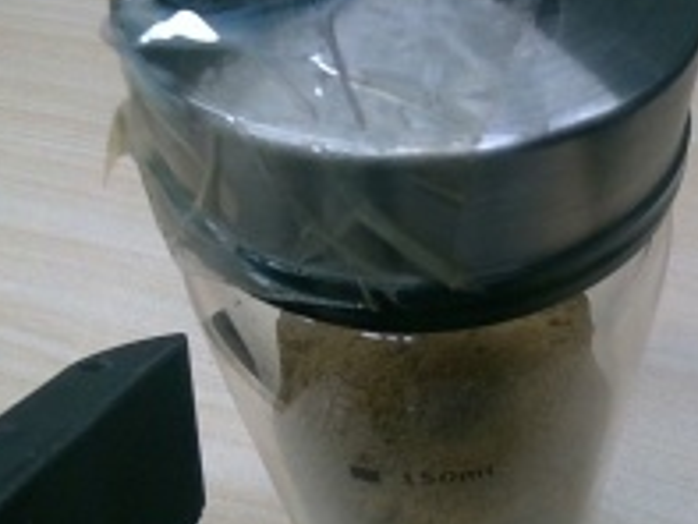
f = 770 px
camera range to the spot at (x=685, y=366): 138 mm
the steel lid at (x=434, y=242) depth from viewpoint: 50 mm
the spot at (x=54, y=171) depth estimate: 202 mm
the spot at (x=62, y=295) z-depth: 174 mm
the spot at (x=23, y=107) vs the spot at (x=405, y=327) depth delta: 165 mm
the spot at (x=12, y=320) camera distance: 171 mm
